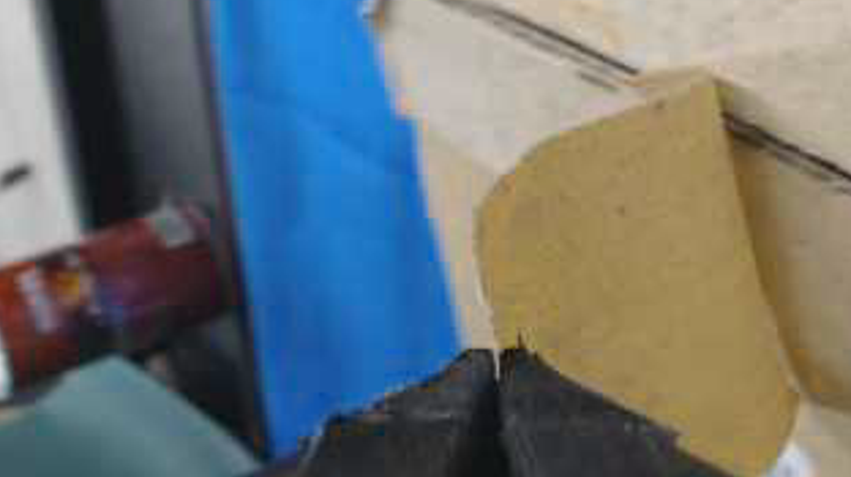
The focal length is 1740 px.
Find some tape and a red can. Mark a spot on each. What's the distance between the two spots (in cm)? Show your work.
Tape: at (625, 254), depth ≈ 19.3 cm
Red can: at (94, 293), depth ≈ 72.3 cm
Difference across the image ≈ 17.5 cm
Depth difference = 72.3 - 19.3 = 53.0 cm
Distance = sqrt(difference across the image^2 + depth difference^2) = sqrt(17.5^2 + 53.0^2) = 55.8 cm
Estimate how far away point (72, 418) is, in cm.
83.9
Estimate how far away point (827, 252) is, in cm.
20.9
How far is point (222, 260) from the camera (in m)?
0.740
